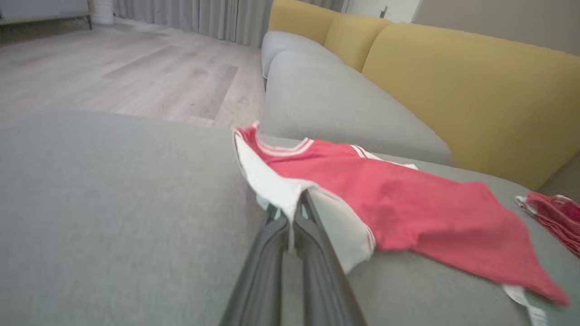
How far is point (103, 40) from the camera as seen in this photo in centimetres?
186.7

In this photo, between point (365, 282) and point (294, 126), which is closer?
point (365, 282)

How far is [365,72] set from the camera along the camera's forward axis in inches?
57.66

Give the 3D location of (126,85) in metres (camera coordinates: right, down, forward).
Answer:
(-0.955, -0.511, 1.261)

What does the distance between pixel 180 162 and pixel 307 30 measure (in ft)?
8.887

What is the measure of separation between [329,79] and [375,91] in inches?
8.77

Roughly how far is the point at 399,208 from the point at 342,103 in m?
0.507

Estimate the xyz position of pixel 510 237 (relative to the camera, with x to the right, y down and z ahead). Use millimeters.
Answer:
(287, 84, 274)

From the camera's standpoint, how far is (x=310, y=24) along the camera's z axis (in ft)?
7.904

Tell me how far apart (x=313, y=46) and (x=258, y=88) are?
22.32 inches

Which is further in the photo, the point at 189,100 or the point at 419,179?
the point at 189,100

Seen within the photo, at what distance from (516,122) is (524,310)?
0.602 meters

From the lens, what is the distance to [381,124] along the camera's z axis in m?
0.635

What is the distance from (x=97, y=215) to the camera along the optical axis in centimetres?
18.9

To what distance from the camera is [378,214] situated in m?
0.230

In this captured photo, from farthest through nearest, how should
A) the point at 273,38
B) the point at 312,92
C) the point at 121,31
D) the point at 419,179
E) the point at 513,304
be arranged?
the point at 121,31
the point at 273,38
the point at 312,92
the point at 419,179
the point at 513,304

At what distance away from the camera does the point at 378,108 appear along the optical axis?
2.336 ft

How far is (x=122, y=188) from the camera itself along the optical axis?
218 millimetres

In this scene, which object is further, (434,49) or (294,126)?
(434,49)

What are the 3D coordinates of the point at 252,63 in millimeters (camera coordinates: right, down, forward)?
(-410, -1189, 2386)

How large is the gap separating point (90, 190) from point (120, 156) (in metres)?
0.061

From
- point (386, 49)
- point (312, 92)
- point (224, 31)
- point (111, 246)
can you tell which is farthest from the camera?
point (224, 31)

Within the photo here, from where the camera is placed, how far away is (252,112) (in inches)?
53.13
